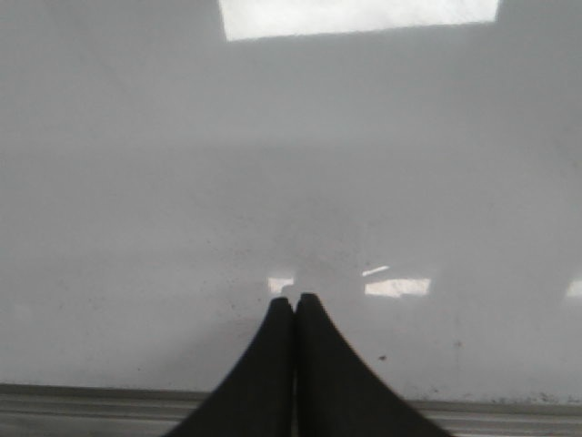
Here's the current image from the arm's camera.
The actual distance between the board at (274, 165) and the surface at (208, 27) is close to 5.2cm.
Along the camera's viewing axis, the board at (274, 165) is 14.6cm out.
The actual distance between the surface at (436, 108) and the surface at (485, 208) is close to 3.5cm.
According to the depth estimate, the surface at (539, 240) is 13.9cm from the camera.
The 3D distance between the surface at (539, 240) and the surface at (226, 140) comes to 10.4cm.
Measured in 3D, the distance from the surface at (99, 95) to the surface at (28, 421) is 10.4cm.
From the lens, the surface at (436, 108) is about 14.4cm away.
